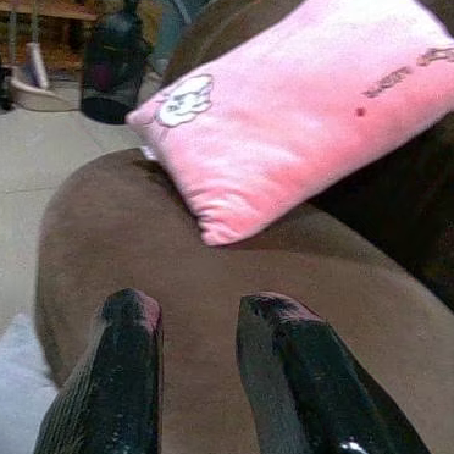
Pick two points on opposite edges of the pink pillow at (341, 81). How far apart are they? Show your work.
Physical size ≈ 36.4 cm
Endpoints: (172, 176), (442, 25)
Size in pixels = sqrt((442 - 172)^2 + (176 - 25)^2) = 309 px
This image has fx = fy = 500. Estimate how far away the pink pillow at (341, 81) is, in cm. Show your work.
Distance = focal length * physical size / size in pixels = 500 * 36.4 / 309 = 58.9 cm
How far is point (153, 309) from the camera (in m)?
0.09
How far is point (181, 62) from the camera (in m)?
0.75
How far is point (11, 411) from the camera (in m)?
0.44
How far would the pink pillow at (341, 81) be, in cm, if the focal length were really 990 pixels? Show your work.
Distance = focal length * physical size / size in pixels = 990 * 36.4 / 309 = 116.6 cm
